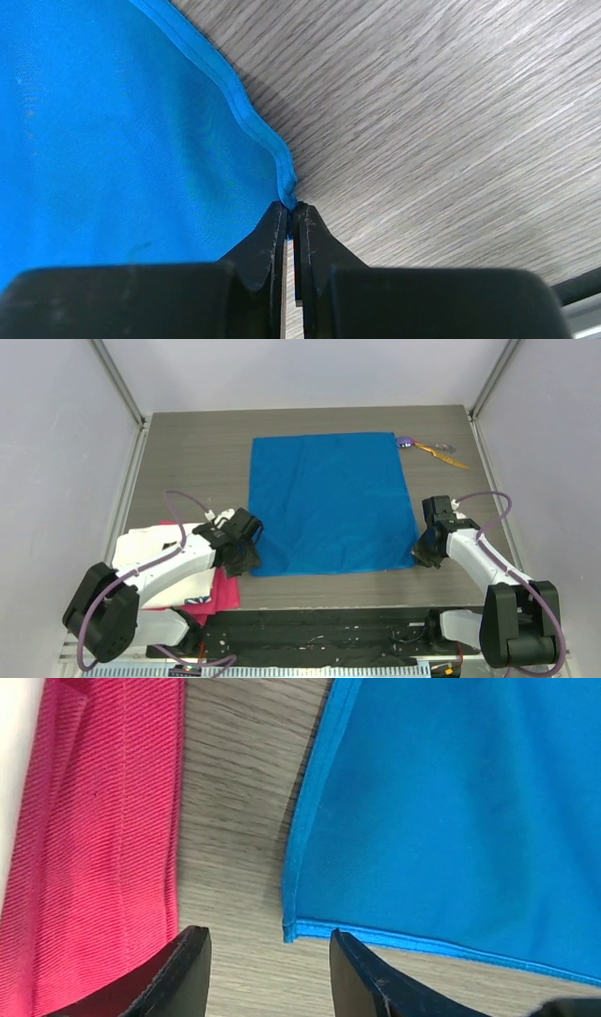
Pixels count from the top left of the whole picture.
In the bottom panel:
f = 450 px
**teleop check: sideways distance from claw to the pink cloth at (x=97, y=818)?**
5.6 cm left, roughly.

**Moving forward 1 cm along where it's aimed, does the hand stay short of the pink cloth at (x=97, y=818)? True or false?**
true

